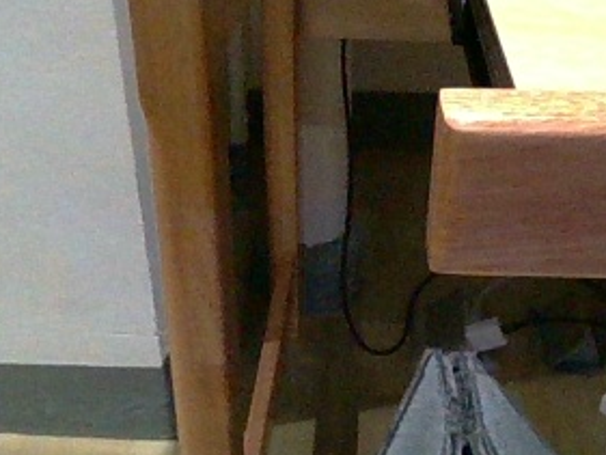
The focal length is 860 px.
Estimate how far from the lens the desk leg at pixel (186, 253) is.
512mm

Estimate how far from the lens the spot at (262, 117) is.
1041mm

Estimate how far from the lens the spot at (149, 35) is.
437mm

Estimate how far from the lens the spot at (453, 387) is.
91mm

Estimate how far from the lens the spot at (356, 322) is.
1196mm

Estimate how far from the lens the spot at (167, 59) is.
443mm

